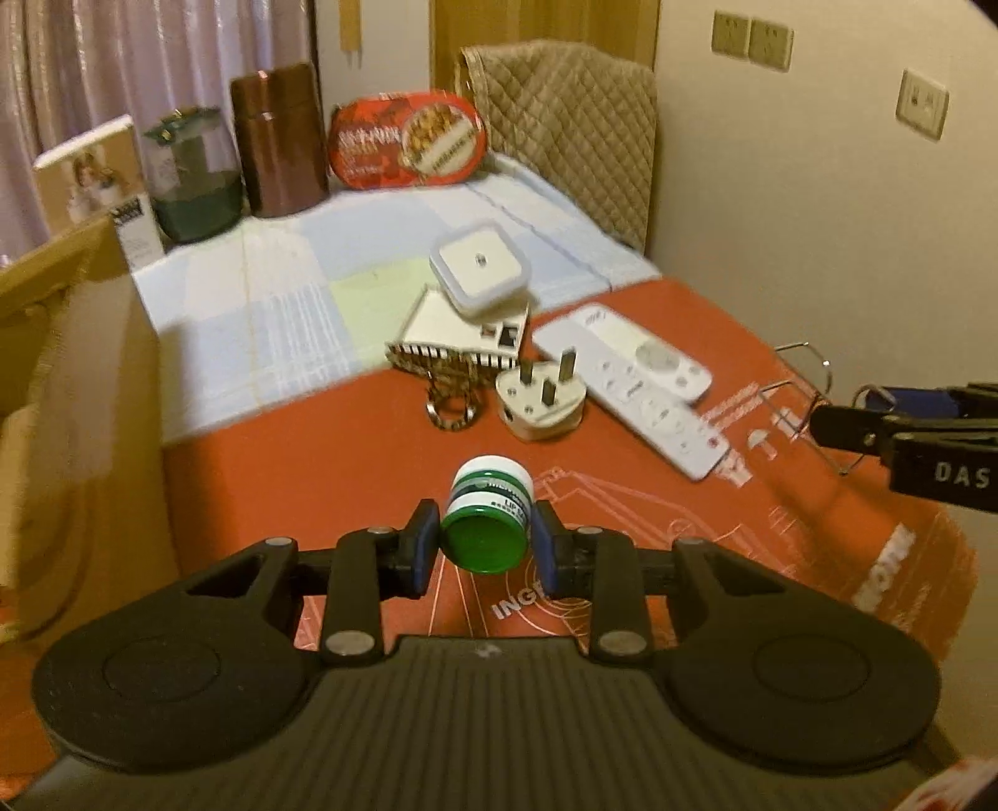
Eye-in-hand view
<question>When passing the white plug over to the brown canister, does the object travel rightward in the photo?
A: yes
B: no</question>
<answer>B</answer>
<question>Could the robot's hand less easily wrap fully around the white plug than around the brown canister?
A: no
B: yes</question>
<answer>A</answer>
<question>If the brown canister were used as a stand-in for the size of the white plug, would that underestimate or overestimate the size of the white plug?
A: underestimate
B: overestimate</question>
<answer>B</answer>
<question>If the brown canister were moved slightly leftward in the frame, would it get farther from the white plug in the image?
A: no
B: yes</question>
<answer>B</answer>
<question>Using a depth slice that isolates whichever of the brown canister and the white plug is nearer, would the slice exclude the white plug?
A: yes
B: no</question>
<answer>B</answer>
